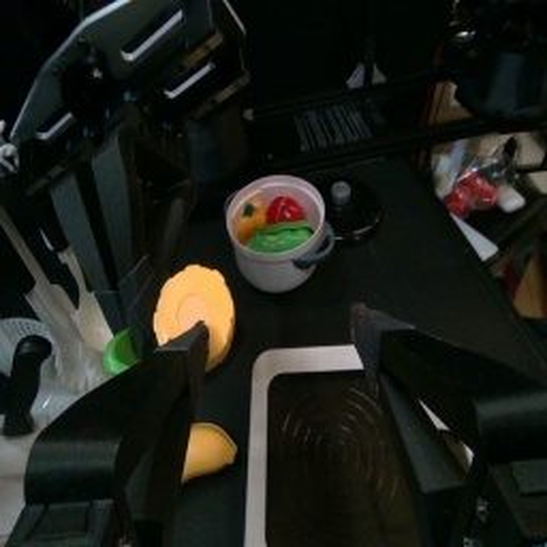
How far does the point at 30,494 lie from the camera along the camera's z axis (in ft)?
0.22

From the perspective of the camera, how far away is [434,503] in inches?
3.93

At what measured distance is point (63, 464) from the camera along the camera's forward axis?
0.07 meters

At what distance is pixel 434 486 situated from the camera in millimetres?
101

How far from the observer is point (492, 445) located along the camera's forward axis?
71mm

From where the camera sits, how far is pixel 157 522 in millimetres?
98

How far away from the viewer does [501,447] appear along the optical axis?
7.1 centimetres
